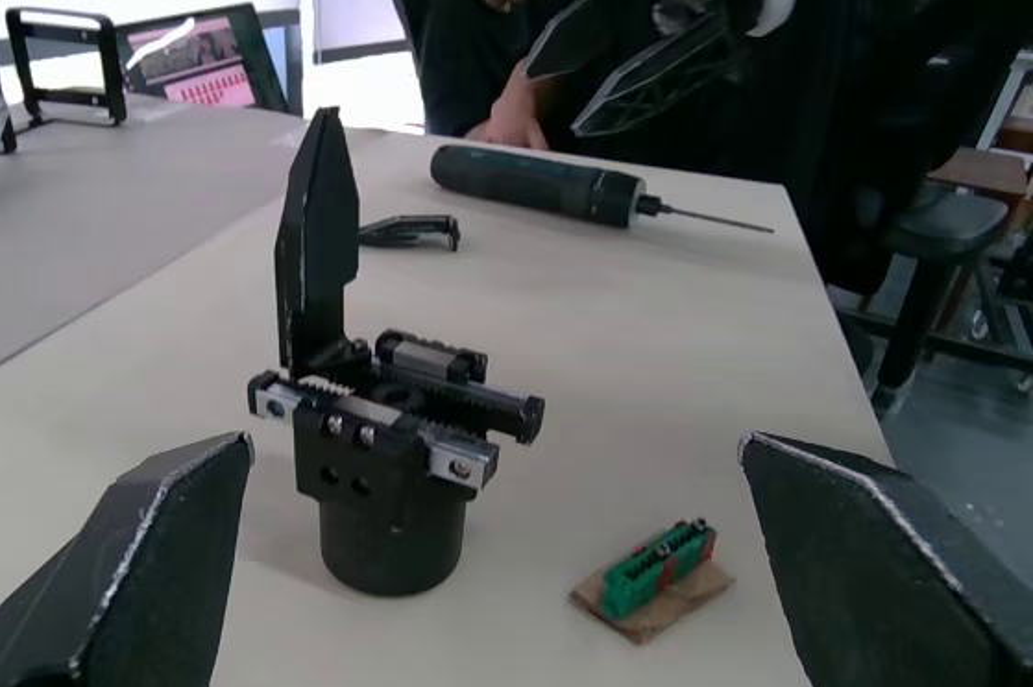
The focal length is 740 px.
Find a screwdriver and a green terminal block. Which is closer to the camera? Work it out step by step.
Screwdriver: pixel (542, 183), depth ≈ 56.4 cm
Green terminal block: pixel (660, 562), depth ≈ 23.0 cm
Depths: 23.0 < 56.4
Answer: green terminal block
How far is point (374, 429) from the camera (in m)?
0.195
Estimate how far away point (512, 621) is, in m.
0.231
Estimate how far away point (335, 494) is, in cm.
20.9
